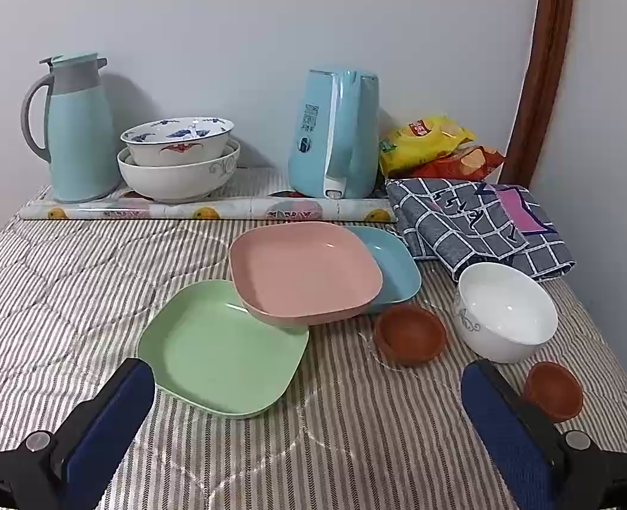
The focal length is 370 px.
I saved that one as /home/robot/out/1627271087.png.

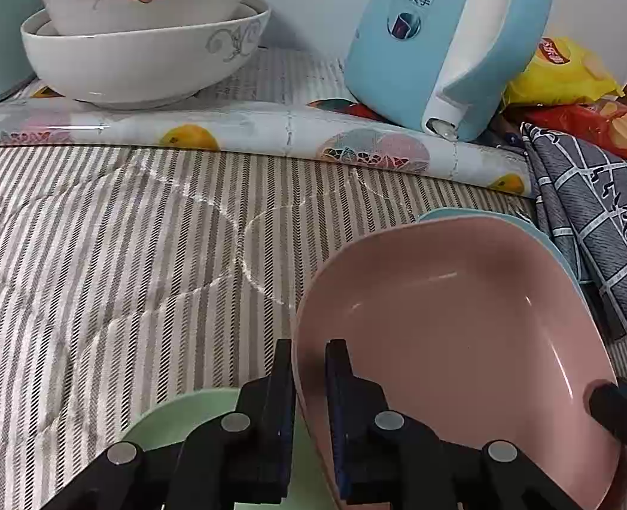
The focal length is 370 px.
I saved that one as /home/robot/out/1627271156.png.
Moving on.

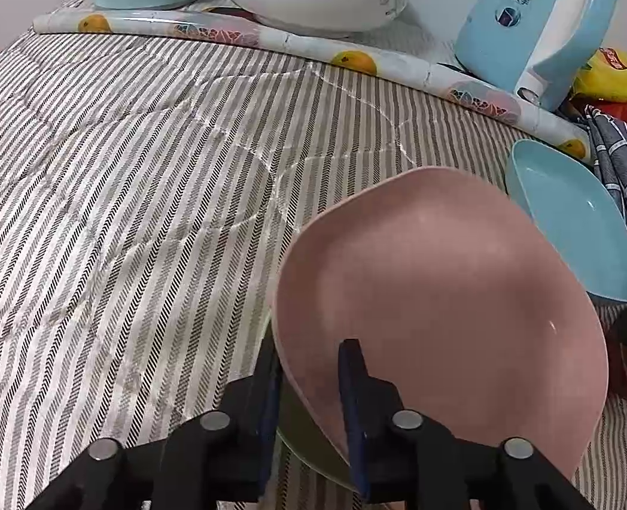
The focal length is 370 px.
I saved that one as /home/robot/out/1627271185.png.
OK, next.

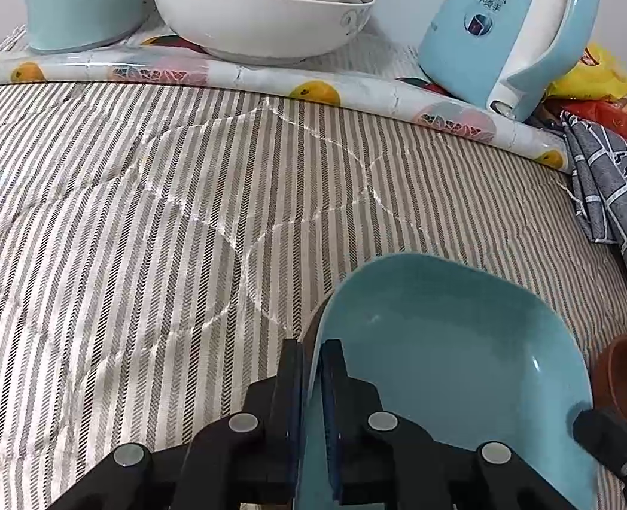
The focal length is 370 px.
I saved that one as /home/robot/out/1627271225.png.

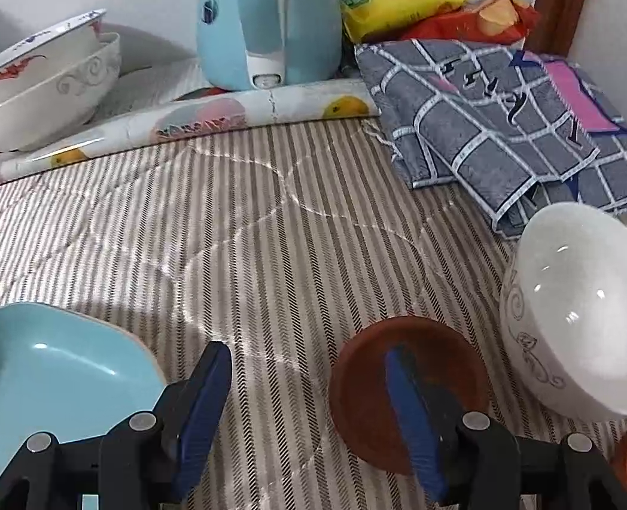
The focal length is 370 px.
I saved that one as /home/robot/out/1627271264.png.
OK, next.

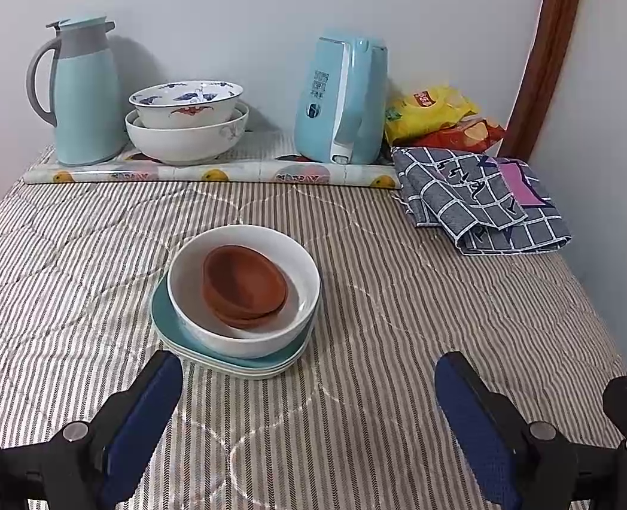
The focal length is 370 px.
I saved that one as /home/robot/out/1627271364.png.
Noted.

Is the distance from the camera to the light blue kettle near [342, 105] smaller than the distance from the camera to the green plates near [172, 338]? No.
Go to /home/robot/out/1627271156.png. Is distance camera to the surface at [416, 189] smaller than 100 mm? No.
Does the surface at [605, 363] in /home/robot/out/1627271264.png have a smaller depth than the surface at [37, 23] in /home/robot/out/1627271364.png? Yes.
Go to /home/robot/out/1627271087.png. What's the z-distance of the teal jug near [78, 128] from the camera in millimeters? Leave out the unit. 459
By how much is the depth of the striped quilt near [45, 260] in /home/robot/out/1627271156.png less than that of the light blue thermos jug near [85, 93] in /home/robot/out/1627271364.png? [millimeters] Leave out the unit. 281
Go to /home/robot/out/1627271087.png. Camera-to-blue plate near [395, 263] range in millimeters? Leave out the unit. 449
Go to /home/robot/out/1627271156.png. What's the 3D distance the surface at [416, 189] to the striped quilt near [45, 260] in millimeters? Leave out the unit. 249
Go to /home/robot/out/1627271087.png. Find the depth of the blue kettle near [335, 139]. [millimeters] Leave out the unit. 457
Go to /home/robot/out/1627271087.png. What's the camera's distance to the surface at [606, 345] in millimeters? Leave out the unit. 376
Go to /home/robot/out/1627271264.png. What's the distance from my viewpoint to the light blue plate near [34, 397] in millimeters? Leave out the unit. 151
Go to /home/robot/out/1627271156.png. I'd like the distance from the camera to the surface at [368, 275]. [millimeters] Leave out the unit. 144
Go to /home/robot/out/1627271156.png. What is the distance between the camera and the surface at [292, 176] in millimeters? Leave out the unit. 236
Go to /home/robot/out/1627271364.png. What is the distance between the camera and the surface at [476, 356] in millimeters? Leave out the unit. 347
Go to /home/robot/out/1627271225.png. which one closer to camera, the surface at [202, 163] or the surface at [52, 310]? surface at [52, 310]
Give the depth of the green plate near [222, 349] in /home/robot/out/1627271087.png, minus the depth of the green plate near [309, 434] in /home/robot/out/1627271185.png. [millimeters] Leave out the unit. 207
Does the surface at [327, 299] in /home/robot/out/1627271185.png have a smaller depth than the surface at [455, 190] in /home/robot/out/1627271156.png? Yes.
